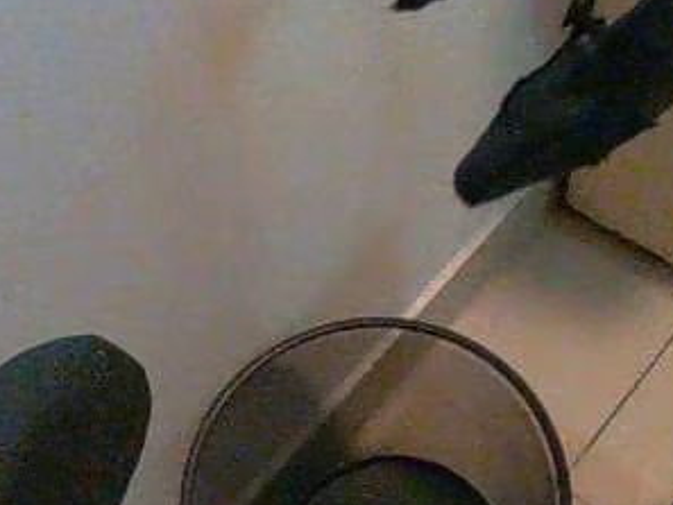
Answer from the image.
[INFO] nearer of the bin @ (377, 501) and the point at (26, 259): The point at (26, 259).
